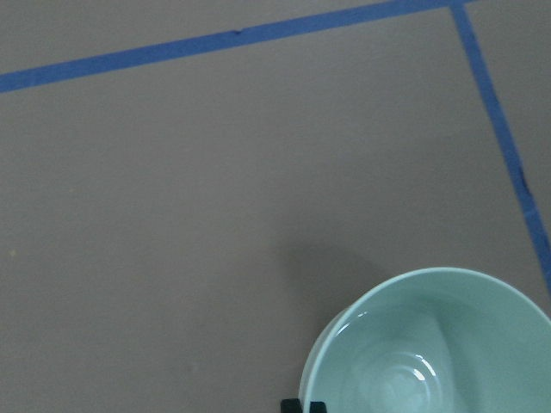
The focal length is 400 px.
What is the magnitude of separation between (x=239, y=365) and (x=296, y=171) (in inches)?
4.21

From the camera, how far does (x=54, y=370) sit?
19.0cm

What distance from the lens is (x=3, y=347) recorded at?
7.38 inches

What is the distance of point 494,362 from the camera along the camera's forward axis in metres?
0.199

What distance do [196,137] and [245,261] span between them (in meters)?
0.072

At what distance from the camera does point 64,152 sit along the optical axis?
0.205 meters

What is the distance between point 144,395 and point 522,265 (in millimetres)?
222

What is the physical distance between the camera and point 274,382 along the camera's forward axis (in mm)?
205

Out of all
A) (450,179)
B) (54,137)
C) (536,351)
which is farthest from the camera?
(450,179)

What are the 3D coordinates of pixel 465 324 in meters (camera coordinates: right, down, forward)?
(0.097, 0.059, 0.203)

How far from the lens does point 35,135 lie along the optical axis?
204 mm

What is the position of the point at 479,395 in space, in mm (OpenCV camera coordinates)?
(105, 96, 204)

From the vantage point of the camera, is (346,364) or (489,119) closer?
(346,364)

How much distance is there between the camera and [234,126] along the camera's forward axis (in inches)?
8.74

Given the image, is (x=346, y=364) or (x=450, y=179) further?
(x=450, y=179)

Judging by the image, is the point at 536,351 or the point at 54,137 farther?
the point at 54,137

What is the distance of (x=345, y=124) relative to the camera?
23.3 centimetres

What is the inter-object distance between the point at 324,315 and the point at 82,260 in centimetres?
12.7

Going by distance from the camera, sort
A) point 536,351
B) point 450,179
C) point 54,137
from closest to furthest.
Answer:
1. point 536,351
2. point 54,137
3. point 450,179

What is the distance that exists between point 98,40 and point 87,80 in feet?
0.080

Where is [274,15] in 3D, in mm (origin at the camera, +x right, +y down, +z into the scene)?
(-1, -114, 237)

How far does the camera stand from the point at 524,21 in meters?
0.264

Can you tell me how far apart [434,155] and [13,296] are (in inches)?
9.36
